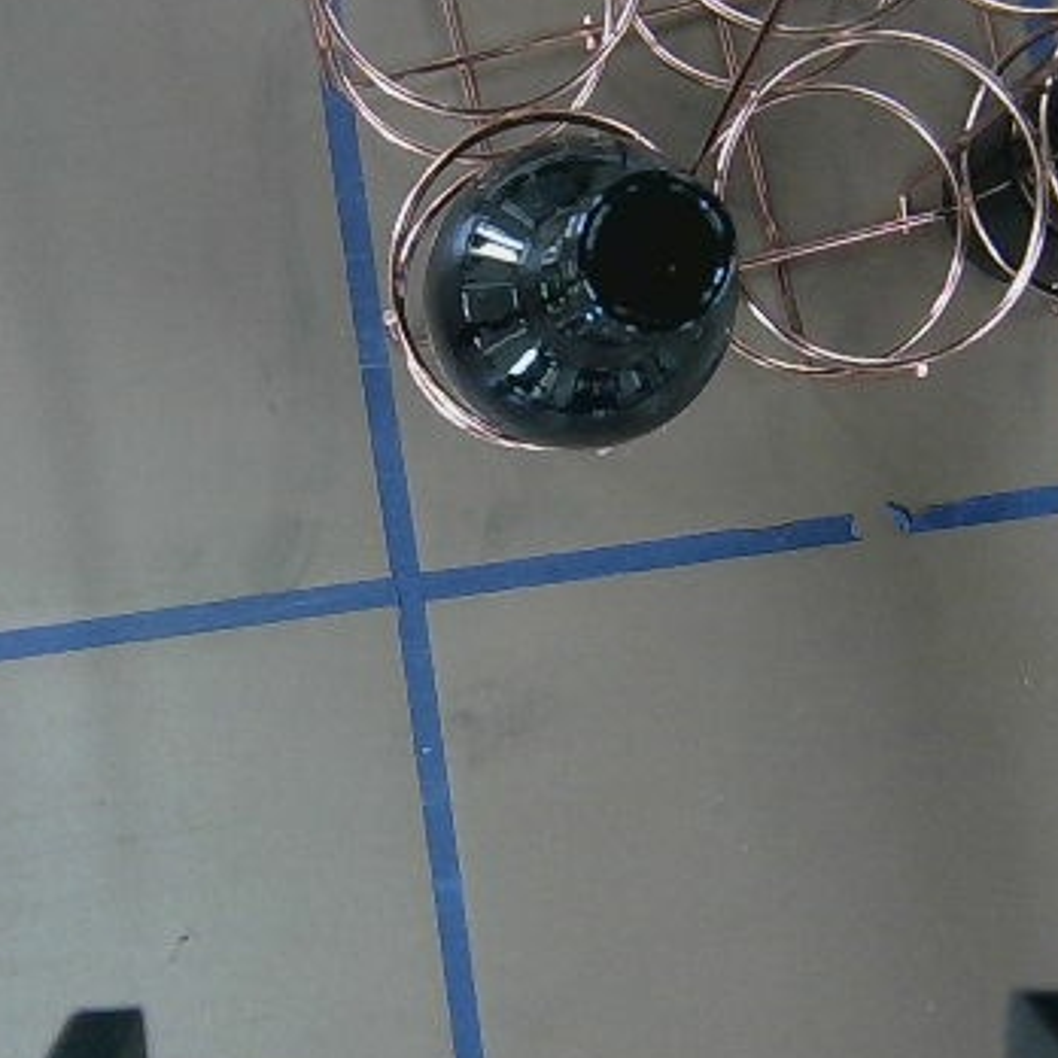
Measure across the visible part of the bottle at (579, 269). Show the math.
Physical span ≈ 7.0 cm
Endpoints: (579, 135), (579, 445)
Apparent span = 445 - 135 = 310 px
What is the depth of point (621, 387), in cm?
31.1
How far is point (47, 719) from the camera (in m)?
0.483
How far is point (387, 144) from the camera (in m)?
0.475
